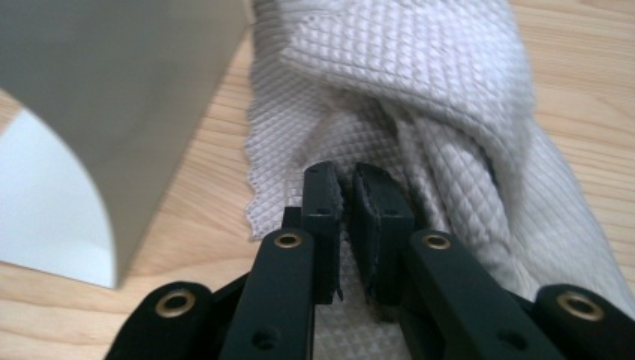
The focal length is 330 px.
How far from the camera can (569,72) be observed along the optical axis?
0.14 metres

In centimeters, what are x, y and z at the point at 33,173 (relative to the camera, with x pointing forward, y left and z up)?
(13.4, 11.8, 0.3)

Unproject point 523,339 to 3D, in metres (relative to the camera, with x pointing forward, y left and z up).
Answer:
(0.047, -0.030, -0.023)

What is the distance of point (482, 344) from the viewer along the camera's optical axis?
4.6 cm

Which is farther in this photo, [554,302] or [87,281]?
[87,281]

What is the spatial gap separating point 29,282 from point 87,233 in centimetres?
2.3

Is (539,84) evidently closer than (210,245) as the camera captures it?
No

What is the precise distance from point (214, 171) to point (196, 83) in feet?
0.13

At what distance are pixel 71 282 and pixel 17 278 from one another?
21 millimetres

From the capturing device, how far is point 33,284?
11.2 centimetres

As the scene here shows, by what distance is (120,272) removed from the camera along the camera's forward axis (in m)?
0.11

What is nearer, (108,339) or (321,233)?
(321,233)

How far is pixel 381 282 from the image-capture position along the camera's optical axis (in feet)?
0.26

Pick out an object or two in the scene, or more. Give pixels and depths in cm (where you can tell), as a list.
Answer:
- bunched cloth [418, 83]: 8.0 cm
- plate [113, 90]

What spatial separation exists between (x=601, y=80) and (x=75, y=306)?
216 mm

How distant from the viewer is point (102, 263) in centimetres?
11.4

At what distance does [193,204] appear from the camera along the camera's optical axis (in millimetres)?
121

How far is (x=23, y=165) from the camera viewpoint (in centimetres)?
13.7
